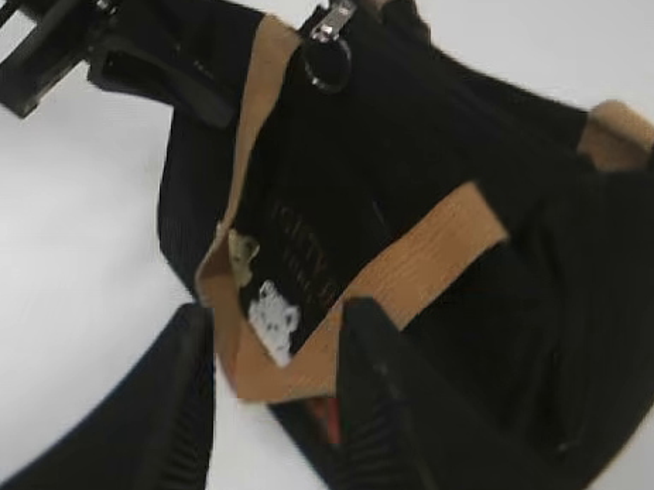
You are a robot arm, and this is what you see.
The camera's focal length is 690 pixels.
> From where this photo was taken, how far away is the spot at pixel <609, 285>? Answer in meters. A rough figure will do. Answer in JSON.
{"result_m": 0.24}
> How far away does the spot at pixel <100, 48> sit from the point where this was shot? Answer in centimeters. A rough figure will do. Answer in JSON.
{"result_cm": 30}
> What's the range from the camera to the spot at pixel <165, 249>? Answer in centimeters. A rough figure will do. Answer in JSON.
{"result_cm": 43}
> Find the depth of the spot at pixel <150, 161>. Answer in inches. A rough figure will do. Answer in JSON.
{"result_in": 19}
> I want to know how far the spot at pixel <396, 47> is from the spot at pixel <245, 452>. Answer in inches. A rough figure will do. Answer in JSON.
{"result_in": 9}
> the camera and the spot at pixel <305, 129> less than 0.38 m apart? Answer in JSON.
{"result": true}
